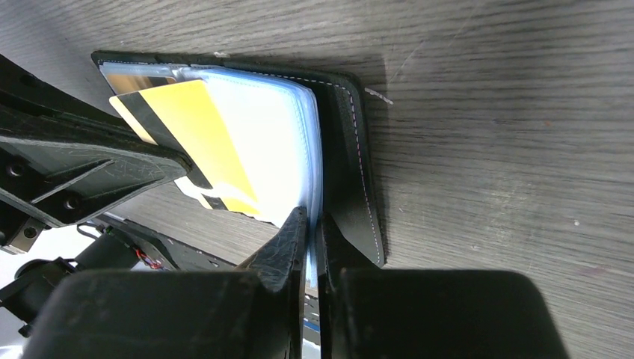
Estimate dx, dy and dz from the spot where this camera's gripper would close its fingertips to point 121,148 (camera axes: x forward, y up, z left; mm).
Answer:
(8, 33, 94)

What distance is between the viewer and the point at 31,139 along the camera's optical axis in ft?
0.466

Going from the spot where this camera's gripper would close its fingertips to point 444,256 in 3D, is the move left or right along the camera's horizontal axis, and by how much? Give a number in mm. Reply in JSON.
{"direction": "right", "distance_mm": 57}

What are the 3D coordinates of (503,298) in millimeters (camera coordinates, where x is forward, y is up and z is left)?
(33, -12, -19)

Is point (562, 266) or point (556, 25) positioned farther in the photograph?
point (562, 266)

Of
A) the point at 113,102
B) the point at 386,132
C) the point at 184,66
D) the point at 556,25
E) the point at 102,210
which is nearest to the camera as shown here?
the point at 556,25

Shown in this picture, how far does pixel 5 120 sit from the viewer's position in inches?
5.54

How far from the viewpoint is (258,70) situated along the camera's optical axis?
11.7 centimetres

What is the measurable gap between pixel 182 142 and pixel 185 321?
0.477 feet

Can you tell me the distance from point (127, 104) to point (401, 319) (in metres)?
0.164

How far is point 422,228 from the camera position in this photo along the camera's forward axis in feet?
0.434

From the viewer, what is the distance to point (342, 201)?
0.456 ft

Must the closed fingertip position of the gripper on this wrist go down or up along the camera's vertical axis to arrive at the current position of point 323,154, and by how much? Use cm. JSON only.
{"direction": "up", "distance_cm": 2.7}

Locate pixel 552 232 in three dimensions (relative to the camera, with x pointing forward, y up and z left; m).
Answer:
(0.102, -0.017, -0.074)

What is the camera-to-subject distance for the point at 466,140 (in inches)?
3.76

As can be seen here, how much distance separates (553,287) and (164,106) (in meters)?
0.174

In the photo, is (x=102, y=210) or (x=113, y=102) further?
(x=102, y=210)

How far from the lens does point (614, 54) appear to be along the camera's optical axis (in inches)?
2.59

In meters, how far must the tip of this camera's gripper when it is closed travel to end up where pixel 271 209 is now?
0.029

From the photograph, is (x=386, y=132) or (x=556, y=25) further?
(x=386, y=132)

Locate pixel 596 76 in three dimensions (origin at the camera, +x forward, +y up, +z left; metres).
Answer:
(0.070, 0.023, -0.060)

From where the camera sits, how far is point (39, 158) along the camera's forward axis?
0.523 feet

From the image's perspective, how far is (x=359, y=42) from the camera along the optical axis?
0.092 meters

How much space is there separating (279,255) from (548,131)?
0.078 m

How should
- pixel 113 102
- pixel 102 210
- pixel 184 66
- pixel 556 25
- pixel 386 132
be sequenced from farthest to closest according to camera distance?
pixel 102 210, pixel 113 102, pixel 184 66, pixel 386 132, pixel 556 25

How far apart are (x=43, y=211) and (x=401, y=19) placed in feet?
0.641

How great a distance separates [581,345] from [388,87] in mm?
134
